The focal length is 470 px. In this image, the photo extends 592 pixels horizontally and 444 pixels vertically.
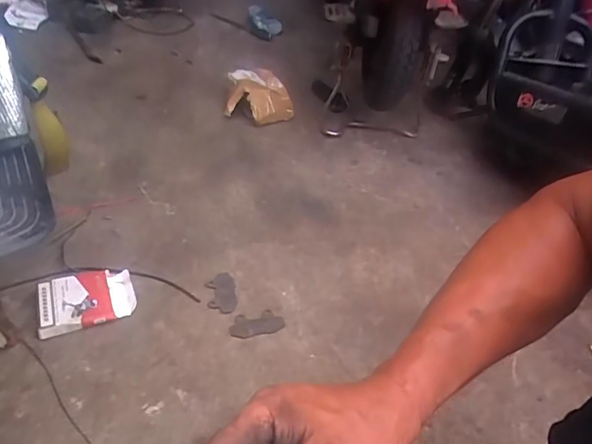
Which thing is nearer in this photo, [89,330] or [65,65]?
[89,330]

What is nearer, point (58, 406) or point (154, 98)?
point (58, 406)

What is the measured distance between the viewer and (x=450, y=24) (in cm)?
83.6

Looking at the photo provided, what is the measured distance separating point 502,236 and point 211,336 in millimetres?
426

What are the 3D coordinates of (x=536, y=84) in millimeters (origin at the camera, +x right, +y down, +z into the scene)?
(413, -235, 804)

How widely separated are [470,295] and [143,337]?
468 millimetres

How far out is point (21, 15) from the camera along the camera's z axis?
1496 millimetres

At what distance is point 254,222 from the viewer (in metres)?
0.843

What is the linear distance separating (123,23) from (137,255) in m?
1.065

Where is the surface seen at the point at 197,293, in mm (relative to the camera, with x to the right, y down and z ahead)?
(-146, 105, 692)

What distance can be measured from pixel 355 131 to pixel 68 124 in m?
0.629

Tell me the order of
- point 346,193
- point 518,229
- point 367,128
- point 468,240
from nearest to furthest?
point 518,229, point 468,240, point 346,193, point 367,128

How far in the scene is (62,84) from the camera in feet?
3.594

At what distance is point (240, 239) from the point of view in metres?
0.793

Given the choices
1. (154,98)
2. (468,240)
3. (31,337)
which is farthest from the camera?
(154,98)

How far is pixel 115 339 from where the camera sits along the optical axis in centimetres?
62.2

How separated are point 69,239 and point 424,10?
67.5 centimetres

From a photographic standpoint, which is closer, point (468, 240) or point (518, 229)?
point (518, 229)

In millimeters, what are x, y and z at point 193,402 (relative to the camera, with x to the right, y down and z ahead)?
(-123, 217, 560)

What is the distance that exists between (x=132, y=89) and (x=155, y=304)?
31.77 inches

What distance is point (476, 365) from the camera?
0.297 meters

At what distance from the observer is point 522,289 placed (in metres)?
0.307

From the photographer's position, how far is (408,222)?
85.1 centimetres
